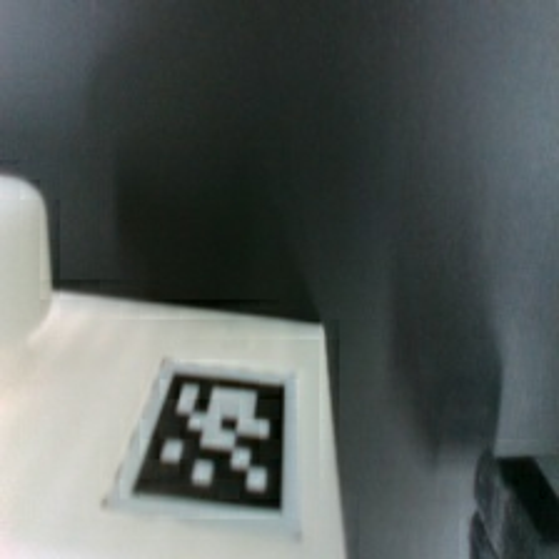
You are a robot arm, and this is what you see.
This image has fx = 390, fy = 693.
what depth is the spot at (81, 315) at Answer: Approx. 7.9 cm.
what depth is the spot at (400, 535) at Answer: Approx. 9.4 cm.
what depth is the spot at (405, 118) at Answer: Approx. 7.7 cm.
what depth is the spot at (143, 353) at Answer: Approx. 7.3 cm.
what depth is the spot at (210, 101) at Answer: Approx. 7.7 cm.
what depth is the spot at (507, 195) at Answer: Approx. 7.9 cm.
